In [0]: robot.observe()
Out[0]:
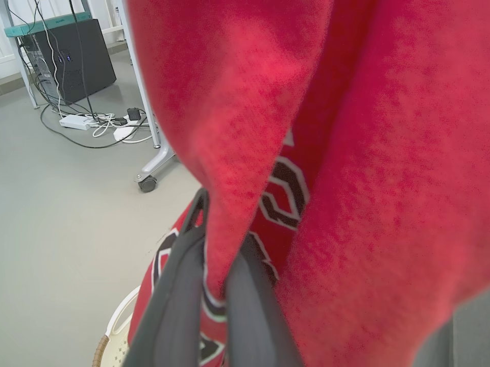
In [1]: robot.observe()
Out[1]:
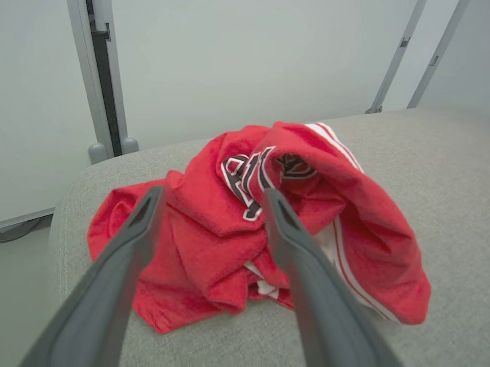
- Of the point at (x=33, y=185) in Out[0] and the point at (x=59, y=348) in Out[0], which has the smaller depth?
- The point at (x=59, y=348) in Out[0].
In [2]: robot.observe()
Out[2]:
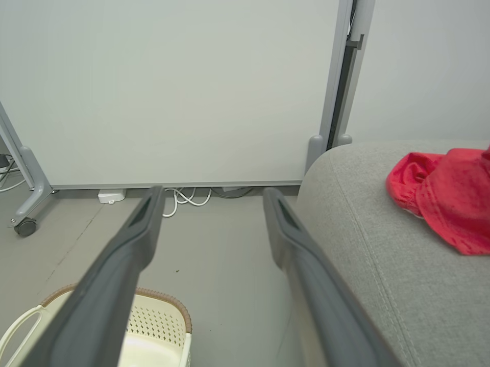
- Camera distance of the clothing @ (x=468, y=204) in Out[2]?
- Approximately 257 mm.
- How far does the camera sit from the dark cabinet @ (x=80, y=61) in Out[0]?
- Approximately 1500 mm.
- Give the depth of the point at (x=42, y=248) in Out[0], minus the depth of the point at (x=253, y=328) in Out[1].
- 496 mm.
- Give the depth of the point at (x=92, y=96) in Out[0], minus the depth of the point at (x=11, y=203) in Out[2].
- 799 mm.
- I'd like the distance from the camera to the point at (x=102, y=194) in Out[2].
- Approximately 871 mm.
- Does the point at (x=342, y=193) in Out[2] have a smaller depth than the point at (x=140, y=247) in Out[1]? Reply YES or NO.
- NO.
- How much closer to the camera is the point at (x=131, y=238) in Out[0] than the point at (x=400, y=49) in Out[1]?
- 257 mm.
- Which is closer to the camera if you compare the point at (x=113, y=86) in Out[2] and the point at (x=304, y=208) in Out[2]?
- The point at (x=304, y=208) in Out[2].
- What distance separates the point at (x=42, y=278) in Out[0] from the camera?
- Approximately 606 mm.
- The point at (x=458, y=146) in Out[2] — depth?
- Approximately 448 mm.
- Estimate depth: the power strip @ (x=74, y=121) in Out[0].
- Approximately 1287 mm.
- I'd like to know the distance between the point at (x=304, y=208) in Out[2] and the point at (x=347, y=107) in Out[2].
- Approximately 384 mm.
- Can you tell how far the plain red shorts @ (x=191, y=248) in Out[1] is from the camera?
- Approximately 156 mm.
